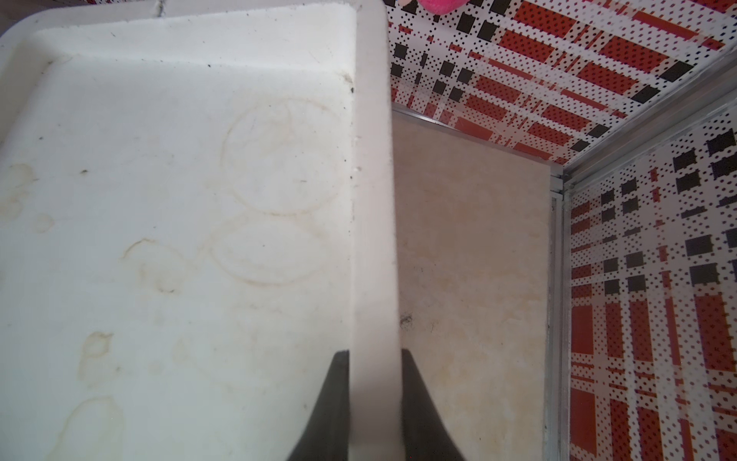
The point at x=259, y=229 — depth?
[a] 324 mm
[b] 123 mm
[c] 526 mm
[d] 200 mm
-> [b] 123 mm
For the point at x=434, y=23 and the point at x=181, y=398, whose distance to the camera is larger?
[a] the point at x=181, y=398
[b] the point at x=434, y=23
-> [b] the point at x=434, y=23
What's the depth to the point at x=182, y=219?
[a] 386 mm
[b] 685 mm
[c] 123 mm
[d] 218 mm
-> [c] 123 mm
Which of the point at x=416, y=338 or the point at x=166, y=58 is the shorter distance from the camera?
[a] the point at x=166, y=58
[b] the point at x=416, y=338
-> [a] the point at x=166, y=58
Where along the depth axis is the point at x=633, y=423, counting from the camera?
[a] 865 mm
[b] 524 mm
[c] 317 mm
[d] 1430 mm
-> [c] 317 mm
